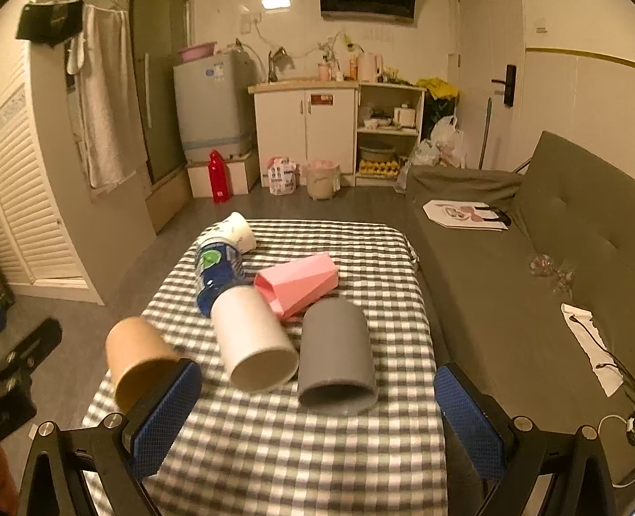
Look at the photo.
[INFO] the point at (x=317, y=311) depth value: 270mm
[INFO] grey sofa (x, y): (x=489, y=301)
[INFO] distance between the point at (x=118, y=204) and the pink faceted cup at (x=299, y=283): 1343mm
